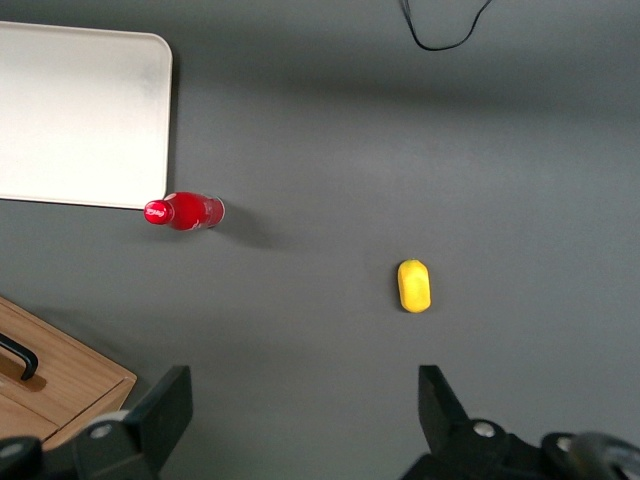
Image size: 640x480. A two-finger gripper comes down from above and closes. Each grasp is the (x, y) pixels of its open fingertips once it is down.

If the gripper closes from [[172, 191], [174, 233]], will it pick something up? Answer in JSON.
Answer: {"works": true}

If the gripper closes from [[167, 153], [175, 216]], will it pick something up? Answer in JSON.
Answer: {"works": false, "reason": "finger_hits_object"}

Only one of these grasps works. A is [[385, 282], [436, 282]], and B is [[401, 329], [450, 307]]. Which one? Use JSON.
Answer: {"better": "A", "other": "misses"}

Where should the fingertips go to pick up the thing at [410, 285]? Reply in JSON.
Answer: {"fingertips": [[391, 286], [431, 282]]}

